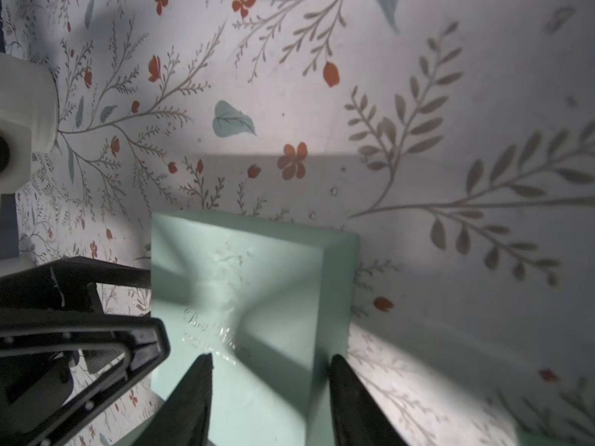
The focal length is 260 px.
Q1. Relative to my gripper, is the embossed lid near x=233, y=284 on the left or the right?
A1. left

